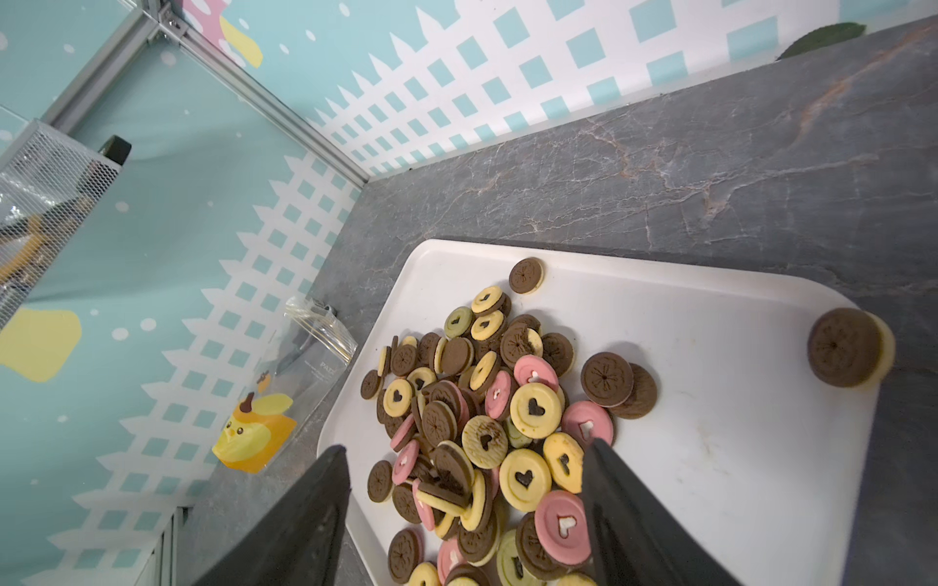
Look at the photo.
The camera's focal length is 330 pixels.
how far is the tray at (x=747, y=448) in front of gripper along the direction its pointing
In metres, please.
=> I'd say 0.04 metres.
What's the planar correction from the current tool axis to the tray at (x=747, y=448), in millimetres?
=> Move the gripper 133 millimetres right and 45 millimetres down.
